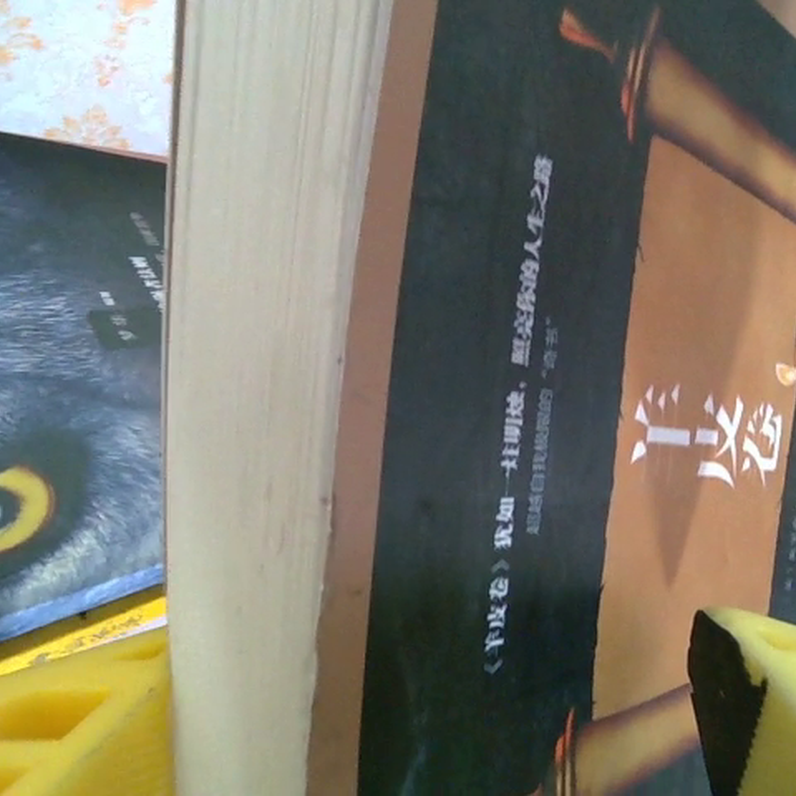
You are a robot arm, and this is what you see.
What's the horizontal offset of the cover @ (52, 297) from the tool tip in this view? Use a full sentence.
The left/right gap between the gripper fingers and the cover @ (52, 297) measures 0.110 meters left.
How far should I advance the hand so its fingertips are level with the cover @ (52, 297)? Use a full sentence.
Only counting the approach direction, the cover @ (52, 297) is forward of the fingertip plane by 0.093 meters.
